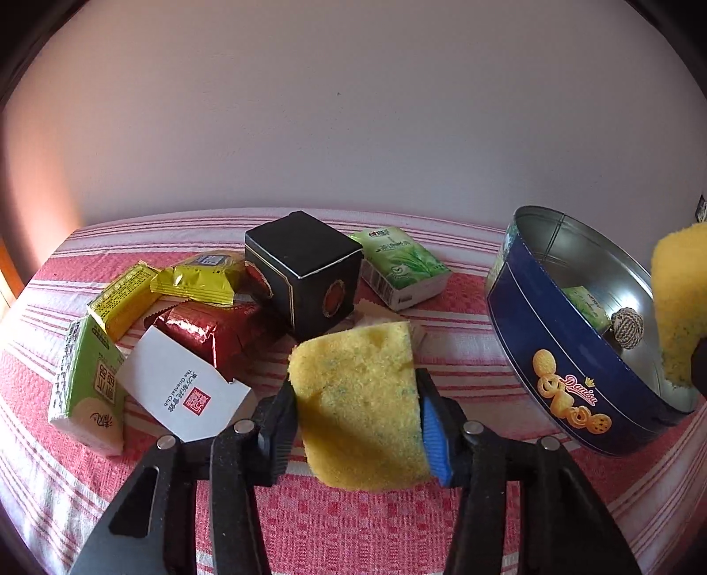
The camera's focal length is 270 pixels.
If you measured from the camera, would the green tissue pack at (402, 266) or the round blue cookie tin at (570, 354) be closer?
The round blue cookie tin

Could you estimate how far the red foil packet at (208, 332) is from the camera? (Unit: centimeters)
Roughly 12.9 centimeters

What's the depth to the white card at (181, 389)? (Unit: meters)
Roughly 0.110 meters

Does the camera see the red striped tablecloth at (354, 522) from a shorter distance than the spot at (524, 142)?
Yes

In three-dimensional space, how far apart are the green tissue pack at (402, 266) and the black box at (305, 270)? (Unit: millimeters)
Roughly 81 millimeters

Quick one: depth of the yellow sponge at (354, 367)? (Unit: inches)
Roughly 3.7 inches

